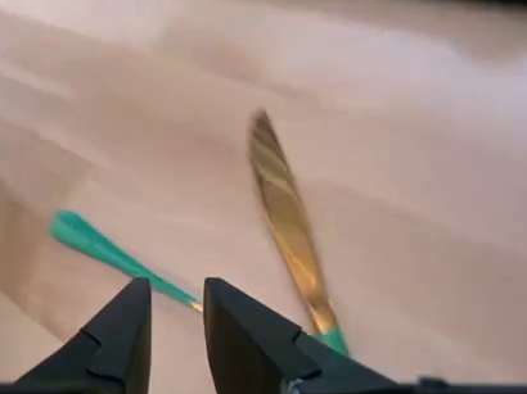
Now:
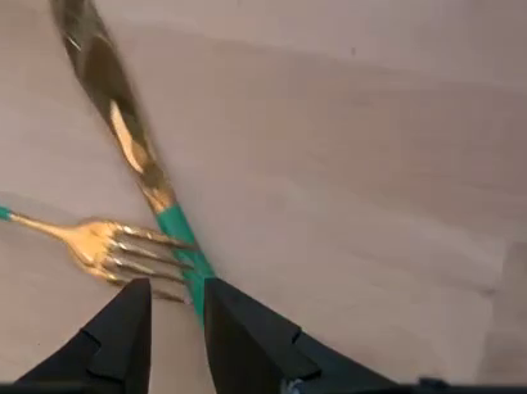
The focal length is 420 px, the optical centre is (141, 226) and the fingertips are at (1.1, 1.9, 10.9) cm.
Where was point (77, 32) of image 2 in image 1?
[268, 168]
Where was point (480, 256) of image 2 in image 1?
out of view
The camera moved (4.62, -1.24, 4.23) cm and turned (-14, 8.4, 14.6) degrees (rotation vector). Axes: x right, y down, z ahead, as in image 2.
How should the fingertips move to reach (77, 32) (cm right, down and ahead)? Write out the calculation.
In image 1: (268, 168)
Lens distortion: small
Corrected for the turn = (268, 168) rotated by (14, -8.4, -14.6) degrees = (178, 38)
Parallax in x = 178 - 77 = 101 px
Pixels from centre = 178 - 141 = 37 px
Depth = (focal length * move right - pixels from centre * move ahead) / parallax = (420 * 4.62 - 37 * 4.23) / 101 = (1940.4 - 156.51) / 101 = 1783.89 / 101 = 17.7 cm
Right of the camera = (x - centre x) * depth / focal length = (77 - 141) * 17.7 / 420 = -2.7 cm
Down from the camera = (y - centre y) * depth / focal length = (32 - 226) * 17.7 / 420 = -8.2 cm
From the fingertips = (right, down, depth) - fingertips = (-2.7, -8.2, 17.7) - (1.1, 1.9, 10.9) = (-3.8, -10.1, 6.8) cm
Between the fingers? no
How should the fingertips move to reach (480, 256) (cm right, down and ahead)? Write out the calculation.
In image 1: out of view, so can't triangulate
Depth ≈ 12.6 cm
Right of the camera = (x - centre x) * depth / focal length = (480 - 141) * 12.6 / 420 = 10.2 cm
Down from the camera = (y - centre y) * depth / focal length = (256 - 226) * 12.6 / 420 = 0.9 cm
From the fingertips = (right, down, depth) - fingertips = (10.2, 0.9, 12.6) - (1.1, 1.9, 10.9) = (9.1, -1.0, 1.7) cm
Between the fingers? no
